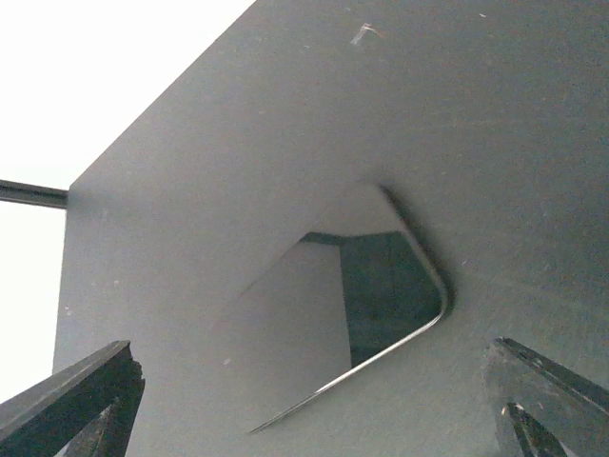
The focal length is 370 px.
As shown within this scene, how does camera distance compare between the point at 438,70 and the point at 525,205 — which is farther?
the point at 438,70

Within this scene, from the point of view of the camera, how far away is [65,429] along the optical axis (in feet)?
0.217

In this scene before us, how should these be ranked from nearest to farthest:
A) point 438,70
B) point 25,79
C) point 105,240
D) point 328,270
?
point 438,70 < point 328,270 < point 25,79 < point 105,240

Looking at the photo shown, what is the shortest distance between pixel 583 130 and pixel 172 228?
0.943ft

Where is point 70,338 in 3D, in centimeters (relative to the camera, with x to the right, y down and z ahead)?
(-32.5, 15.4, 52.1)

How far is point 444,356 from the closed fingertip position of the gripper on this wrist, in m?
0.070

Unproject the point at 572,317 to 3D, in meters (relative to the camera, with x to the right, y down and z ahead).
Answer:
(0.084, 0.027, 0.113)

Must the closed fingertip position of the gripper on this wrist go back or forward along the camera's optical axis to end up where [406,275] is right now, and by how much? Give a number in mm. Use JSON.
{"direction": "forward", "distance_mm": 59}

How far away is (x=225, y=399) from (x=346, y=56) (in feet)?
0.710

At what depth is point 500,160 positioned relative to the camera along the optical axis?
0.134m

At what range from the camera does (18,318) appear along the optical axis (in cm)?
61.1

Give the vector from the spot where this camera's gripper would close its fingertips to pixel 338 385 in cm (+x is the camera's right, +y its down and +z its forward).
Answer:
(1.5, 4.0, 7.9)

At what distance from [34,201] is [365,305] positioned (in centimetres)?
69.1

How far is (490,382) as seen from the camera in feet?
0.295

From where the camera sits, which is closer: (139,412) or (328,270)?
(328,270)

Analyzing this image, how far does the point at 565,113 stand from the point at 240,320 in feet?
0.638

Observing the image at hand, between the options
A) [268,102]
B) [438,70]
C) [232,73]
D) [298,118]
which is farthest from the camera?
[232,73]

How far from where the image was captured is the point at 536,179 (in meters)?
0.125

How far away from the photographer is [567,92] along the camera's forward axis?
0.122m

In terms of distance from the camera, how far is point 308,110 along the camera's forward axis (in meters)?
0.212

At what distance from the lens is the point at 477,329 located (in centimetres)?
13.3

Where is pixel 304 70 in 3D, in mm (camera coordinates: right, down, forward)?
(3, -94, 219)

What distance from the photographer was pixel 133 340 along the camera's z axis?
355 mm

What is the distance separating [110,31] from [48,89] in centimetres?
13.1

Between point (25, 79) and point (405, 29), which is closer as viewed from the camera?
point (405, 29)

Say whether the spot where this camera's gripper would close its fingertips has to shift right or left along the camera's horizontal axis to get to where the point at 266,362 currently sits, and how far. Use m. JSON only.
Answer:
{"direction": "left", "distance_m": 0.022}

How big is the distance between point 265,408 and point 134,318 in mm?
207
